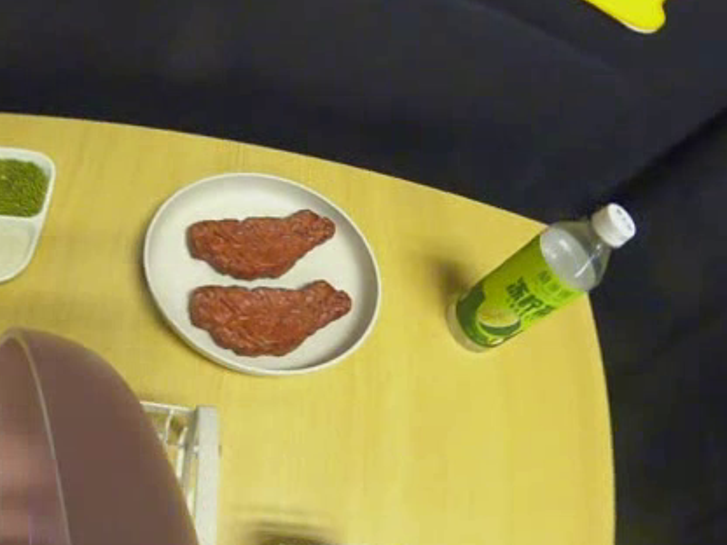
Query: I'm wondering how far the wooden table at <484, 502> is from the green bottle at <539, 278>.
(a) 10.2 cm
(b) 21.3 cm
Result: (b)
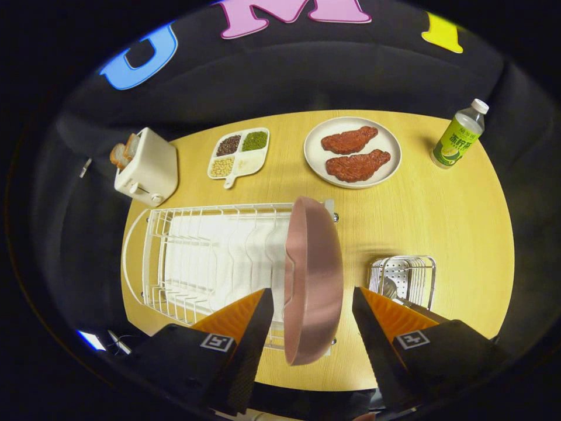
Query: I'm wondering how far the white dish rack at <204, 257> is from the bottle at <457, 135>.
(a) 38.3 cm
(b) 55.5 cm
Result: (b)
